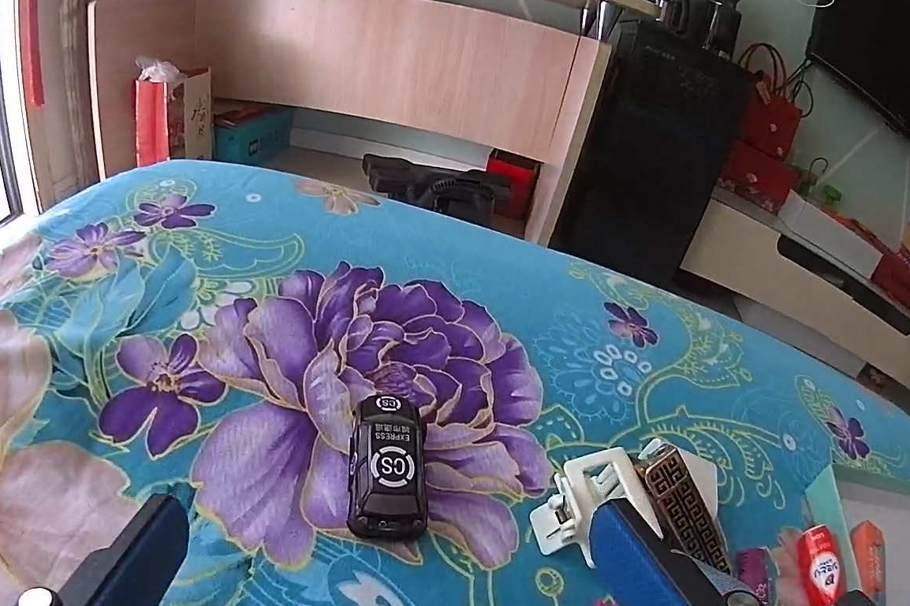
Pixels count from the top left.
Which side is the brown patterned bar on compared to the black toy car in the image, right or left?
right

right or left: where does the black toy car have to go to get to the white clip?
right

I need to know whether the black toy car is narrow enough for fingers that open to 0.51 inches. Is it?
no

